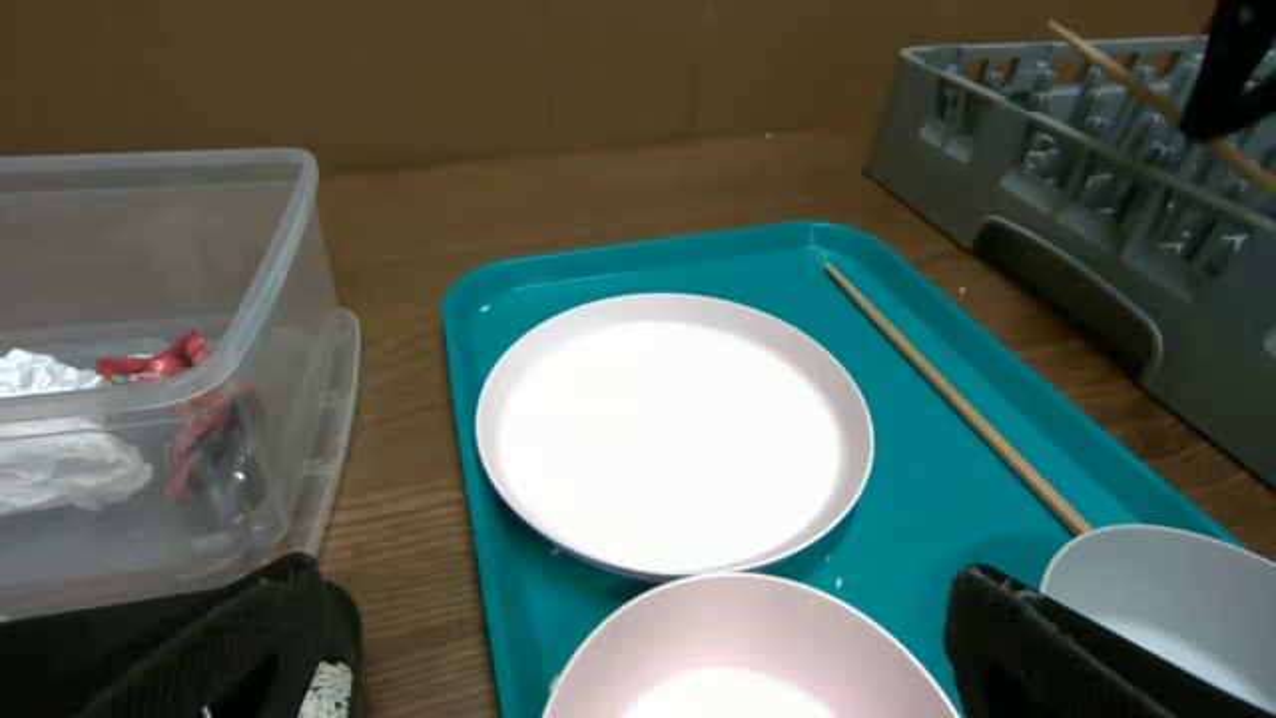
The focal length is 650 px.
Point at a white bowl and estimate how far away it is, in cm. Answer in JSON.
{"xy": [732, 645], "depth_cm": 21.4}
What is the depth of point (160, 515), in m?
0.228
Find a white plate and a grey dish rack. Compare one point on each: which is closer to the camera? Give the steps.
White plate: at (674, 427), depth ≈ 32.2 cm
Grey dish rack: at (1029, 158), depth ≈ 43.5 cm
Depths: 32.2 < 43.5
Closer to the camera: white plate
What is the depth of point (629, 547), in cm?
26.7
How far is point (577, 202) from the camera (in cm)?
52.5
